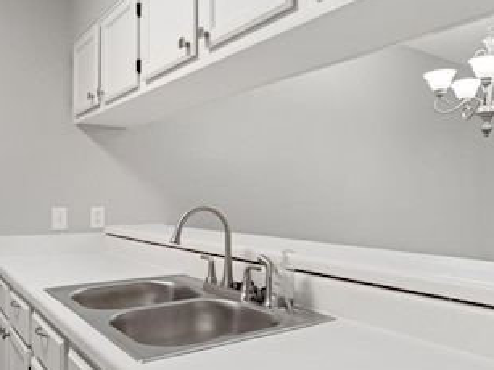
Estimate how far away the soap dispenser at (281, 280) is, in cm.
133.9
